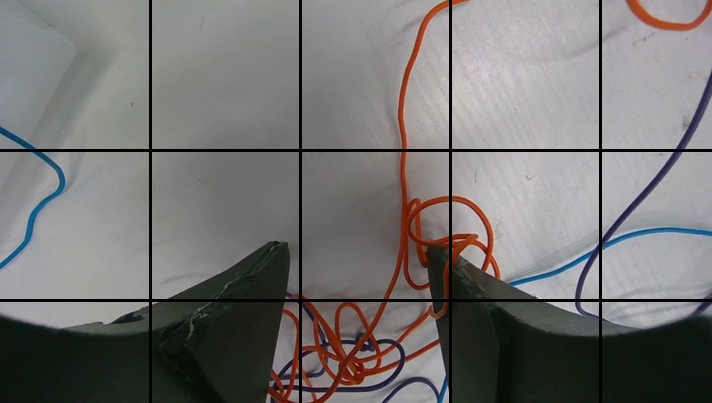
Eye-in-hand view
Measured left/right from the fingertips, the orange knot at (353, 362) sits 2 millimeters to the left.
